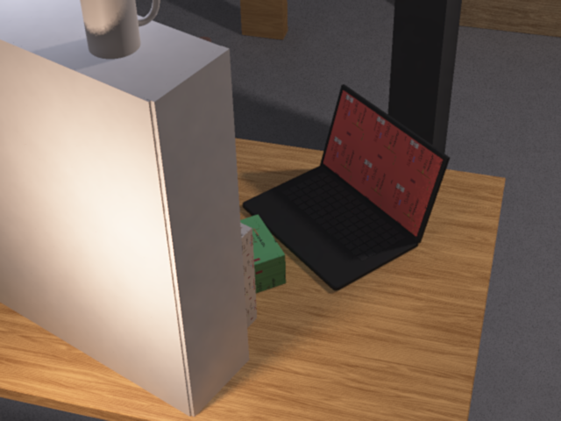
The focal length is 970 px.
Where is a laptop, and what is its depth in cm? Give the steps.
Location: (356, 196)
Edges: (300, 259), (409, 129)
Apparent size = sqrt((409 - 300)**2 + (259 - 129)**2) = 170 px
Actual size ~ 33.0 cm
Distance from the camera = focal length * actual size / apparent size = 970 * 33.0 / 170 = 188.3 cm
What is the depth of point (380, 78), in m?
3.777
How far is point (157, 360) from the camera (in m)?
1.574
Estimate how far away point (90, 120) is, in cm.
130.6
